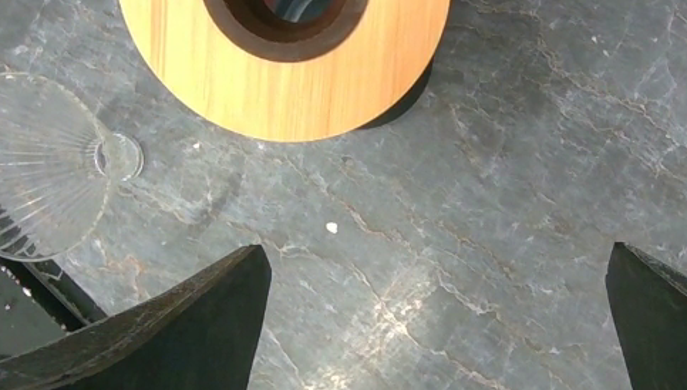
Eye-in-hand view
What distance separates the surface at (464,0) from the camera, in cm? 35.3 cm
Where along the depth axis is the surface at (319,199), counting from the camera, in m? 0.388 m
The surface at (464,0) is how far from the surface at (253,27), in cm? 16.3 cm
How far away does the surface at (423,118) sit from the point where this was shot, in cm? 36.7 cm
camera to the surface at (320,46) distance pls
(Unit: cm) 23.0 cm
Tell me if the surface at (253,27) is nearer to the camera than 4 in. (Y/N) N
